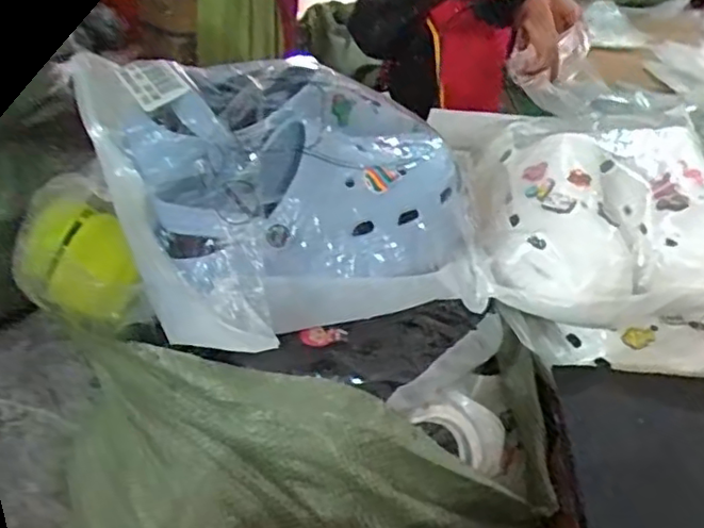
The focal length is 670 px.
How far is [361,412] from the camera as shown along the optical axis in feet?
1.501

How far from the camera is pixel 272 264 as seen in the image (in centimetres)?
45.1

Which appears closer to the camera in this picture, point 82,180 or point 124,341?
point 124,341

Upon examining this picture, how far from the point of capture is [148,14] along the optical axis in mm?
2031

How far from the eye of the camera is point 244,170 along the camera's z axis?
44.3 centimetres

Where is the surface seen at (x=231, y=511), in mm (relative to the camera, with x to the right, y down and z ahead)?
(-88, 182, 488)

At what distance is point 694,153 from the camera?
589mm

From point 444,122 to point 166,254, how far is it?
40.0 centimetres

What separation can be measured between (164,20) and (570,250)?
70.31 inches

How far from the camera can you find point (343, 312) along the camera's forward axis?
1.582 feet

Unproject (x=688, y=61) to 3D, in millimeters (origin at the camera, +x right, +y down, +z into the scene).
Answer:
(733, -442, 1450)

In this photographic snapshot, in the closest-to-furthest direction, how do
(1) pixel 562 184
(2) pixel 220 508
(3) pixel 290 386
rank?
1. (3) pixel 290 386
2. (2) pixel 220 508
3. (1) pixel 562 184

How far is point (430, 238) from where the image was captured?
498mm

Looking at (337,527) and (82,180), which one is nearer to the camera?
(337,527)

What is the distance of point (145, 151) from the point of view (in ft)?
1.585

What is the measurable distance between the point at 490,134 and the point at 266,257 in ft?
1.171

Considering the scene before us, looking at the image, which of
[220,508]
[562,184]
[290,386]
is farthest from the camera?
[562,184]

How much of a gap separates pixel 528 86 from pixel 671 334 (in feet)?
1.983

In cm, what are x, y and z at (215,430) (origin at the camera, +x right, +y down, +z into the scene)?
(-9.5, 11.7, 46.5)

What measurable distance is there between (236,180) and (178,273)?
0.074 m

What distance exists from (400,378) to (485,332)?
0.119 meters

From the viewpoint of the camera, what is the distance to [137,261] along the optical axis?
46.3cm

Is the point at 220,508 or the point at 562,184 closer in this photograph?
the point at 220,508
